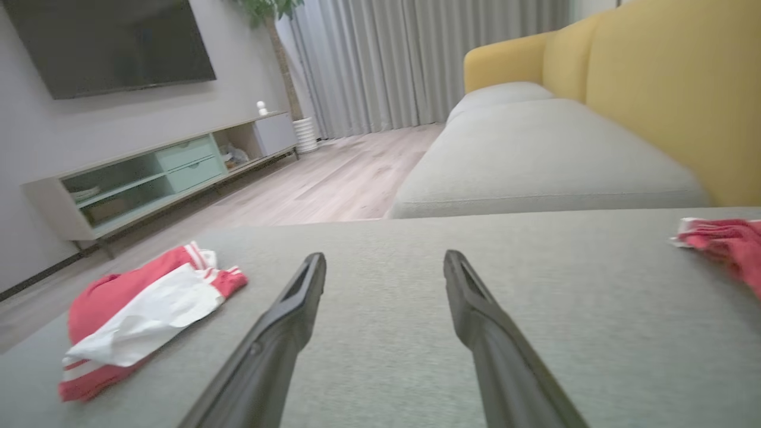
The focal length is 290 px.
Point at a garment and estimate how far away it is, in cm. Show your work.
Location: (135, 307)
Edge pixels: (63, 365), (212, 251)
Size in the image = √((212 - 63)² + (365 - 251)²) = 188 px
Physical size ≈ 19.2 cm
Distance = focal length · physical size / size in the image = 290 · 19.2 / 188 = 29.6 cm
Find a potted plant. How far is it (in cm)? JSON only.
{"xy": [263, 15], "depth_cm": 284.8}
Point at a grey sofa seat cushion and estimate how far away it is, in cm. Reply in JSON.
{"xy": [527, 156], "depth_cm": 59.9}
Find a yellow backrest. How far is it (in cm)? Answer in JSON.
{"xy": [675, 58], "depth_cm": 57.5}
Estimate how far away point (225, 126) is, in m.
2.27
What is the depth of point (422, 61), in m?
3.21
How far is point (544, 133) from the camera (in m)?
0.72
